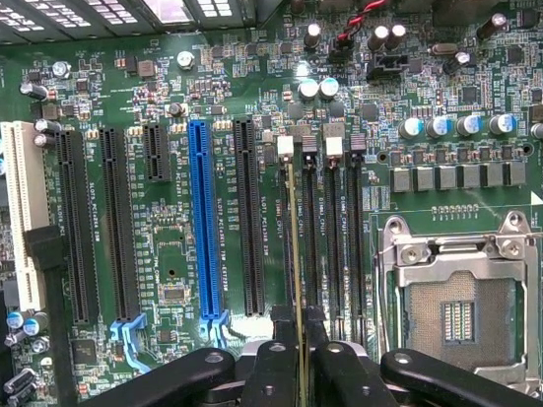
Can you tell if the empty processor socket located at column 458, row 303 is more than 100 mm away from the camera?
yes

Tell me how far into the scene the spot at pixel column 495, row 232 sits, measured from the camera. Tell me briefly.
I'd say 178 mm.

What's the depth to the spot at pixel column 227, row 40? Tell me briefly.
It's about 175 mm away.

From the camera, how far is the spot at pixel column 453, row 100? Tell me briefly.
I'd say 174 mm.

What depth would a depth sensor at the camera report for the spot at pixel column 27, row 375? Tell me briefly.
Looks like 190 mm.

